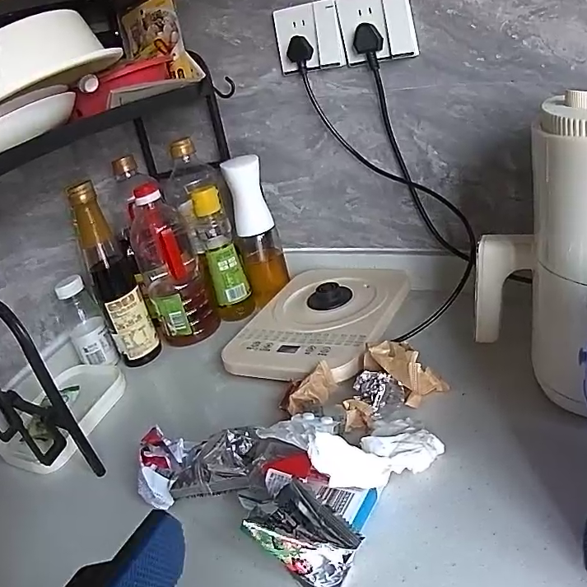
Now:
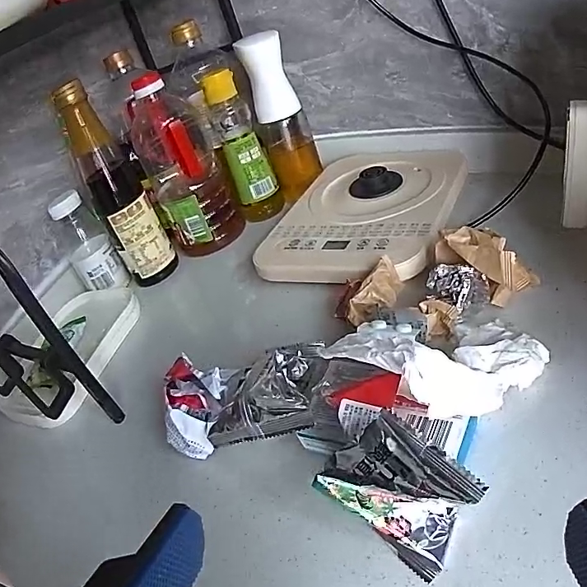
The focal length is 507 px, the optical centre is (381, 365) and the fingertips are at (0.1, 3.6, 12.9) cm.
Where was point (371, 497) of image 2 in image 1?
[284, 542]
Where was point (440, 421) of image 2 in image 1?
[344, 491]
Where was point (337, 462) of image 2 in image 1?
[257, 511]
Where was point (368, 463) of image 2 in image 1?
[279, 514]
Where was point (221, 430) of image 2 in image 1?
[180, 487]
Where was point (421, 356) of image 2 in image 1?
[321, 438]
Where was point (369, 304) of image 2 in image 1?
[305, 399]
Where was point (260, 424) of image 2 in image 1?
[210, 484]
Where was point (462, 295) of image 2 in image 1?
[378, 397]
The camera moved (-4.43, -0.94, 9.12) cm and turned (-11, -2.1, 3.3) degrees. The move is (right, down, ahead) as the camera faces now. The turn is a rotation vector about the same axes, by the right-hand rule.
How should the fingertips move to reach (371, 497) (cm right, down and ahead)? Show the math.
In image 1: (284, 542)
Lens distortion: too large to triangulate
Estimated depth: about 25.5 cm
Right of the camera: about -0.5 cm
Down from the camera: about 6.8 cm
Offset = (right, down, depth) - fingertips = (-0.5, 6.8, 25.5) - (0.1, 3.6, 12.9) = (-0.6, 3.2, 12.6) cm
Is that point where the fingertips would close? no
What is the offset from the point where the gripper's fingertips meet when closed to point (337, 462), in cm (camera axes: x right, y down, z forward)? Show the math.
In image 1: (257, 511)
Lens distortion: too large to triangulate
Estimated depth: about 24.4 cm
Right of the camera = (x - centre x) * depth / focal length = (337 - 381) * 24.4 / 507 = -2.1 cm
Down from the camera = (y - centre y) * depth / focal length = (462 - 365) * 24.4 / 507 = 4.7 cm
Offset = (right, down, depth) - fingertips = (-2.1, 4.7, 24.4) - (0.1, 3.6, 12.9) = (-2.2, 1.1, 11.5) cm
Is that point where the fingertips would close? no
